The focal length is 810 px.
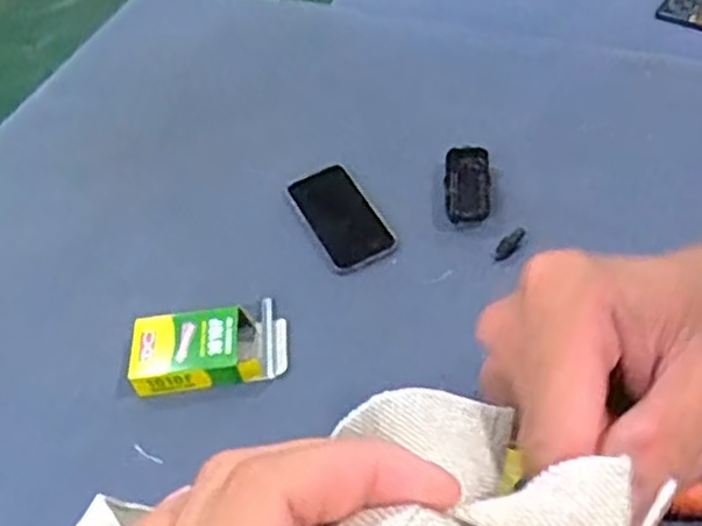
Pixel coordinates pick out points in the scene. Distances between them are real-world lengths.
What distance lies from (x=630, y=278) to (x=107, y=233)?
0.790m

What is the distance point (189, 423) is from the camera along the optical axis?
2.651ft

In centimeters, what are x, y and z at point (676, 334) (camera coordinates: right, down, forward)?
(8.7, 1.9, 21.5)

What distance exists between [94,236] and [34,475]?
268mm

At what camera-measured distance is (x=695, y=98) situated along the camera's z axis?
1.025m

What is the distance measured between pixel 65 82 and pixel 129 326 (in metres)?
0.411

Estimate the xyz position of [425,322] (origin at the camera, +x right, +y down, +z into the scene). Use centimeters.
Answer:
(7.7, 6.2, 84.1)

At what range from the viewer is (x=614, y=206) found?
119.5 cm

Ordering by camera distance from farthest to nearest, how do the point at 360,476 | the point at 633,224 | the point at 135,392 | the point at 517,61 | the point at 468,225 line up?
the point at 633,224, the point at 517,61, the point at 468,225, the point at 135,392, the point at 360,476

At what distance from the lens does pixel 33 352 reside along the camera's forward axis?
89.4cm

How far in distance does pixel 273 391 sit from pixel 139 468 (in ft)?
0.486

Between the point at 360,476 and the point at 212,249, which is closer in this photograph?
the point at 360,476

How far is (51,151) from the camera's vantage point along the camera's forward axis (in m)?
0.989

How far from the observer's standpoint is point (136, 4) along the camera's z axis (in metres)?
1.194

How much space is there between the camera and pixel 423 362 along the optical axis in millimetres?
829

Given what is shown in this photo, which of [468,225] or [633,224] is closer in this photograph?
[468,225]

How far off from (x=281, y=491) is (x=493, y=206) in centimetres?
81.3

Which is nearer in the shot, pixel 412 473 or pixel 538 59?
pixel 412 473

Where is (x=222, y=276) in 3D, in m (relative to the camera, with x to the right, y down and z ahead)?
(-0.142, 0.015, 0.909)

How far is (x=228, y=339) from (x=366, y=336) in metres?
0.142

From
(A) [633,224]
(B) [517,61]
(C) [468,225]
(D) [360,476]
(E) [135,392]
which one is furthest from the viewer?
(A) [633,224]

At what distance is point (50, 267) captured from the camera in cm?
92.9

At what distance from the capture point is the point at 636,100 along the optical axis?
42.12 inches
